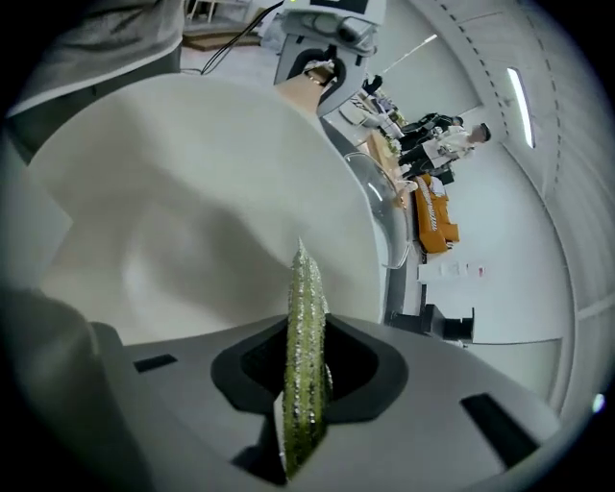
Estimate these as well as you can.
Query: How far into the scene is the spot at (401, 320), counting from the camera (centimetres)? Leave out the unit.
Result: 27.3
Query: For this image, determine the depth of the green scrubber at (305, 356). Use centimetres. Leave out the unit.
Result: 6.5
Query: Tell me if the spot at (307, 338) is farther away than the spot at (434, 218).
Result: No.
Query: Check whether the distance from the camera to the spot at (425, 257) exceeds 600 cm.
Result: No.
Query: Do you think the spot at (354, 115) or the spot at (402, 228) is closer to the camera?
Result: spot at (402, 228)
